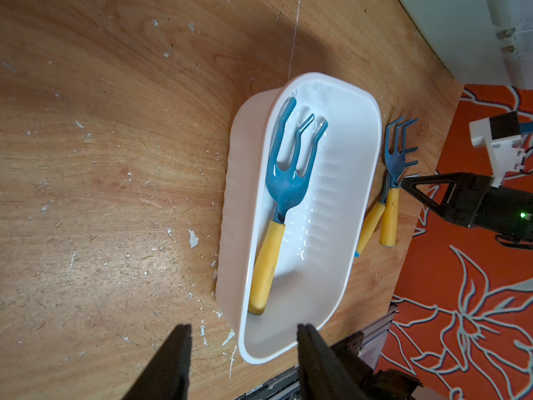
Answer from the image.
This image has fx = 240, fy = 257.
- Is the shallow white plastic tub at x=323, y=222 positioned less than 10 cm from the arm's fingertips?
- no
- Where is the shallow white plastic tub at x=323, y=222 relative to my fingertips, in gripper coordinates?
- right: 10.5 cm, then down: 7.2 cm, then forward: 19.5 cm
